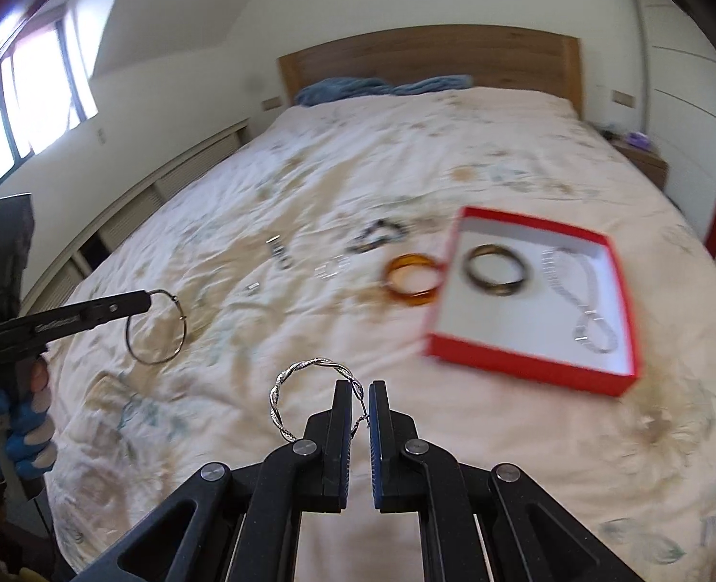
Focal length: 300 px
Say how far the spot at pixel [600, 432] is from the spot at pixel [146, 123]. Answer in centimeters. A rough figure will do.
About 207 centimeters
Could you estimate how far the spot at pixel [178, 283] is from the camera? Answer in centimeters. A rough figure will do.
About 43 centimeters
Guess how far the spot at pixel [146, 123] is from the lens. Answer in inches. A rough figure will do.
About 46 inches
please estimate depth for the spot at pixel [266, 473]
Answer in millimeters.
About 63 millimeters
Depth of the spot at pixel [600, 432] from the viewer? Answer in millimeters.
About 164 millimeters
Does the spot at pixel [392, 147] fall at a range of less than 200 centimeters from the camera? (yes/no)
Yes
